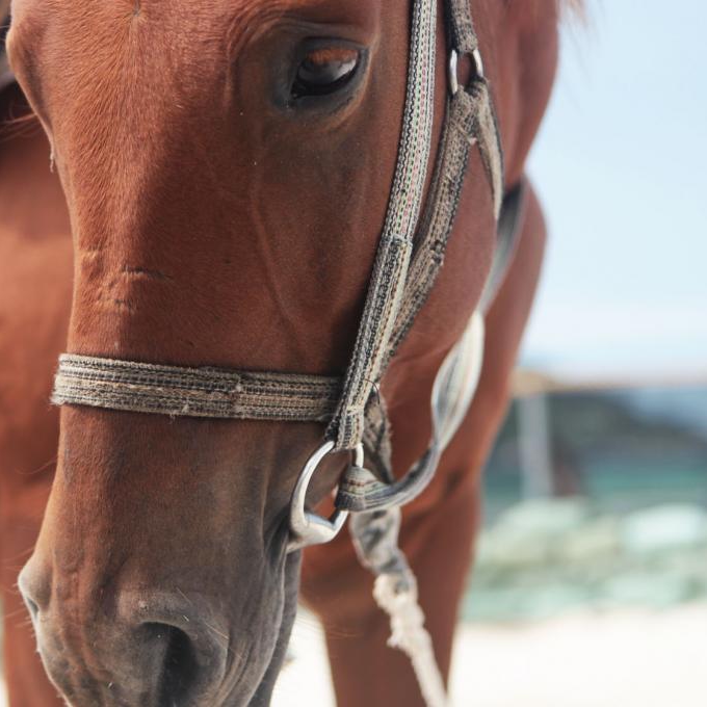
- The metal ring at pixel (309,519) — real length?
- 2.6 inches
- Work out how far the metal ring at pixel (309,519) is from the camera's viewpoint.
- 40.6 inches
